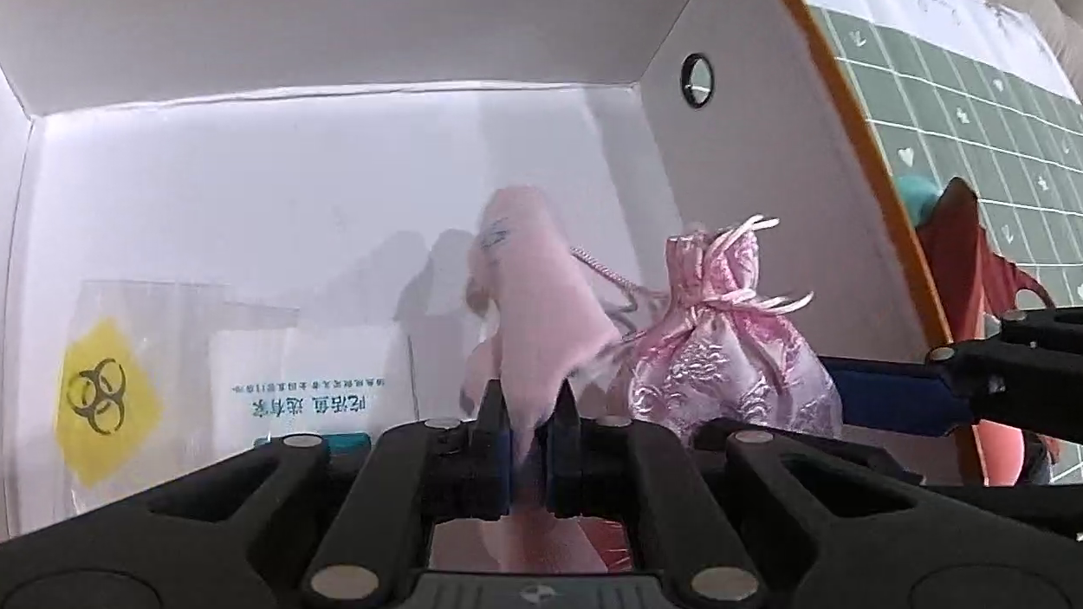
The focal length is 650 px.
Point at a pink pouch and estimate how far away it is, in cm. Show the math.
Pixel: (725, 352)
Endpoints: (719, 233), (725, 416)
Size in pixels = sqrt((725 - 719)**2 + (416 - 233)**2) = 183 px
Actual size ~ 4.3 cm
Distance from the camera = focal length * actual size / size in pixels = 650 * 4.3 / 183 = 15.3 cm
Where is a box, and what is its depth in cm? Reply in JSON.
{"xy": [277, 86], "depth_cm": 24.3}
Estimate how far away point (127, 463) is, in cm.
17.2
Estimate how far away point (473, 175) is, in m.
0.258
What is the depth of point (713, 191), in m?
0.250
